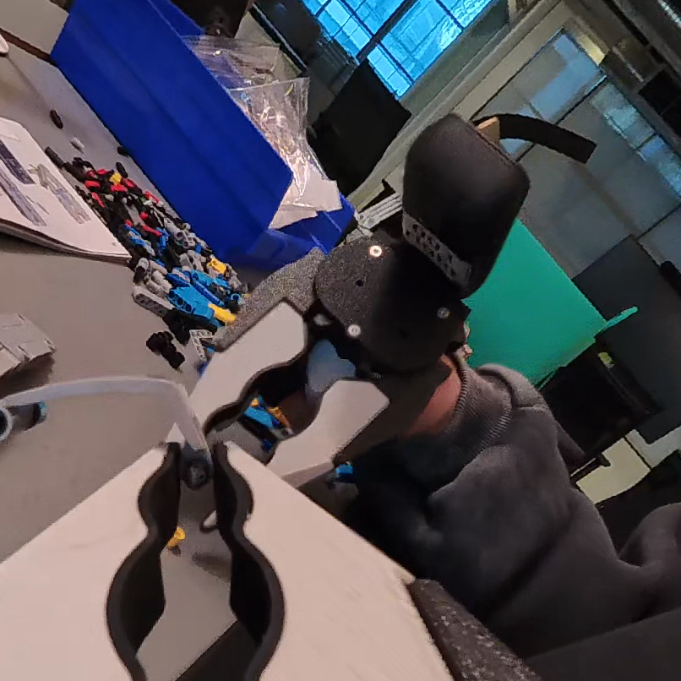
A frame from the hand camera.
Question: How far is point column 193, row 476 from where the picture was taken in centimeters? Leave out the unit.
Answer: 14.3

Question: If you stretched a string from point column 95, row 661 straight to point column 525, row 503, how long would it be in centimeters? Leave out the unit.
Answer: 35.9

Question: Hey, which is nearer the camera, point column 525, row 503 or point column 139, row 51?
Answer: point column 525, row 503

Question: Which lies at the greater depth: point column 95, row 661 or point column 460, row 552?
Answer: point column 460, row 552

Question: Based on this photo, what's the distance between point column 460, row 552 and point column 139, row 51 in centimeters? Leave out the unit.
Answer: 52.6

